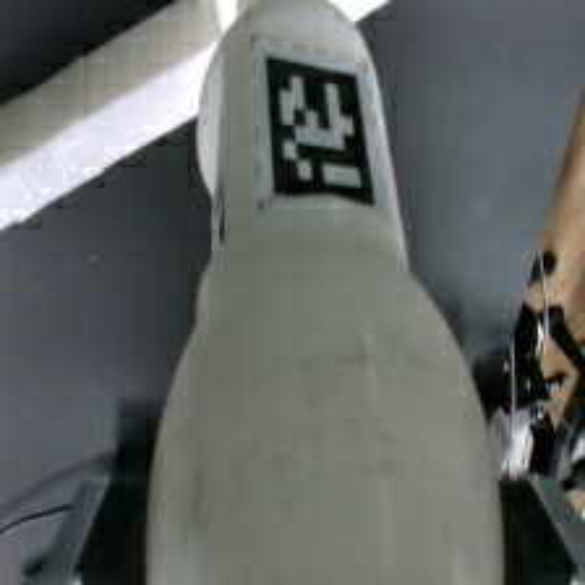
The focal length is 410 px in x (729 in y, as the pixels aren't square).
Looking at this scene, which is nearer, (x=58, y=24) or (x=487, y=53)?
(x=58, y=24)

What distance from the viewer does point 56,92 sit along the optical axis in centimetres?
21.5

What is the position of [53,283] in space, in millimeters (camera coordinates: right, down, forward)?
(-173, -2, 295)

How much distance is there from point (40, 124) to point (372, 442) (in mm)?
212

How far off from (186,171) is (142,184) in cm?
2.9

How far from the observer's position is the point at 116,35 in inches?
8.61

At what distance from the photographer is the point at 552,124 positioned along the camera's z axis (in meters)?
0.337

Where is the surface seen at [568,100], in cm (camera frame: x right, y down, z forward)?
(21.6, -8.4, 32.9)

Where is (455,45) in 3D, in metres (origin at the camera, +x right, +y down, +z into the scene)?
(0.106, -0.091, 0.276)

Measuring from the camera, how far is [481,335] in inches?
19.35

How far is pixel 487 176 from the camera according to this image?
34.9 centimetres

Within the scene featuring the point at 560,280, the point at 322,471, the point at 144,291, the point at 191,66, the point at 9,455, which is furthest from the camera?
the point at 560,280

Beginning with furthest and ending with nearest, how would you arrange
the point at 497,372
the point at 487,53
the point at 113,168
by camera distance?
the point at 497,372 → the point at 487,53 → the point at 113,168

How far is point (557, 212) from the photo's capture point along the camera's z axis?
1915mm

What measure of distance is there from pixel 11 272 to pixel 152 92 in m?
0.152

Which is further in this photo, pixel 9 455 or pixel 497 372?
pixel 497 372

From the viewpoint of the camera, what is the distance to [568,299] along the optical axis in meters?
2.229

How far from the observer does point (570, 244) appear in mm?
1979

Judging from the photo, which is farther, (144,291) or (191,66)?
(144,291)

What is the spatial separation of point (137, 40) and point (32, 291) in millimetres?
151

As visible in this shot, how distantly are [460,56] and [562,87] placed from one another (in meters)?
0.103

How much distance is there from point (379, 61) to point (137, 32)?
0.480 feet

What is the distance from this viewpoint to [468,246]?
394mm
